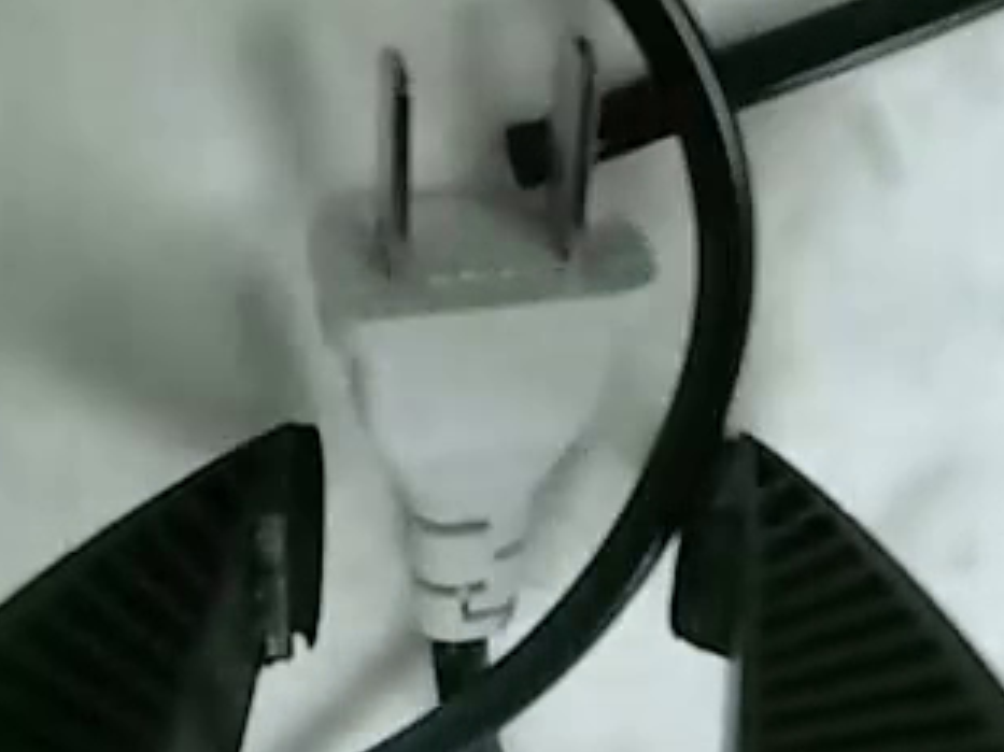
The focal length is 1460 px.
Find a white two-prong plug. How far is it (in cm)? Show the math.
Position in the image: (472, 308)
Edge pixels: (347, 372), (647, 281)
Apparent span = √((647 − 347)² + (372 − 281)²) = 313 px
Actual span ≈ 2.3 cm
Distance from the camera = focal length × actual span ÷ apparent span = 1460 × 2.3 ÷ 313 = 10.7 cm
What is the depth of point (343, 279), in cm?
10.8
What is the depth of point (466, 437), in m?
0.11
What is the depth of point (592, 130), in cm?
10.5
